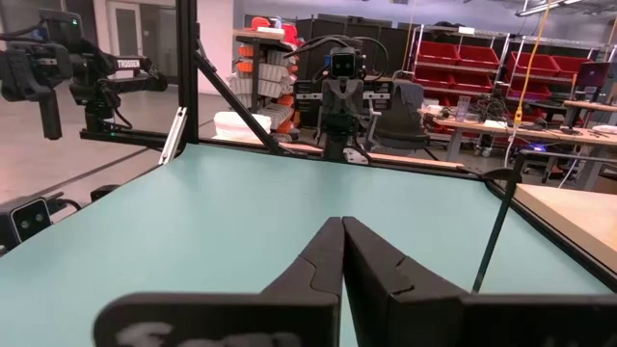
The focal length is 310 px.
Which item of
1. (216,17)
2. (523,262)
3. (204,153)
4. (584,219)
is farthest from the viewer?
(216,17)

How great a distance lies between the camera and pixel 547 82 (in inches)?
142.84

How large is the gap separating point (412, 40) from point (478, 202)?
404.8 centimetres

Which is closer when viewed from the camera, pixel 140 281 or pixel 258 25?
pixel 140 281

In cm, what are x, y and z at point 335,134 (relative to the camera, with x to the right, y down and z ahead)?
(6.2, -9.6, 74.5)

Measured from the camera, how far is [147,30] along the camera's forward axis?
4.59 m

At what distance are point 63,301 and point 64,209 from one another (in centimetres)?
23.1

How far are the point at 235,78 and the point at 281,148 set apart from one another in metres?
2.18

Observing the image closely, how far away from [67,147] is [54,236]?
3.57 m

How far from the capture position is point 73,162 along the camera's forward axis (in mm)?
2861

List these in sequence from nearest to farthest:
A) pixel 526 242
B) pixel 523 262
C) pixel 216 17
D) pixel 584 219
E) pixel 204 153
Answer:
pixel 584 219 < pixel 523 262 < pixel 526 242 < pixel 204 153 < pixel 216 17

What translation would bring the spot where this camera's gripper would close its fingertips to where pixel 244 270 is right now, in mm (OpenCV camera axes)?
(-87, 93, 252)

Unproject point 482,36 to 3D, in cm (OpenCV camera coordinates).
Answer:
(224.5, -180.3, 401.1)

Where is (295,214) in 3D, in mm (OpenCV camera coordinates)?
(-23, 64, 503)

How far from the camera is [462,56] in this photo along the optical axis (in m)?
3.93

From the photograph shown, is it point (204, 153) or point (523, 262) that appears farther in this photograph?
point (204, 153)

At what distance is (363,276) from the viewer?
7.5 centimetres

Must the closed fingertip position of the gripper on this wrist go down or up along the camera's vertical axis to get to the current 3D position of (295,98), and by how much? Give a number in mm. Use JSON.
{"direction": "up", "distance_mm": 161}

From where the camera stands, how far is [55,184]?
2.42 m

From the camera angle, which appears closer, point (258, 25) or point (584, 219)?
point (584, 219)

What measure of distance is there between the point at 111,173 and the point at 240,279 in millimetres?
2887

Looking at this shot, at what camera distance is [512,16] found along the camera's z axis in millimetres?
4185

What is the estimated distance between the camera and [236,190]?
562 millimetres

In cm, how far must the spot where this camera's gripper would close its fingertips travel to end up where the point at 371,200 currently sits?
48.6

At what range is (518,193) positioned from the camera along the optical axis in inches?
11.54

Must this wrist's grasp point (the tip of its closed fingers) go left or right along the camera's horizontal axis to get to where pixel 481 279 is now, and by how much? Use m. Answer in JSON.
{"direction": "right", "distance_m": 0.175}

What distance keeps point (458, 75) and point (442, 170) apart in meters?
3.77
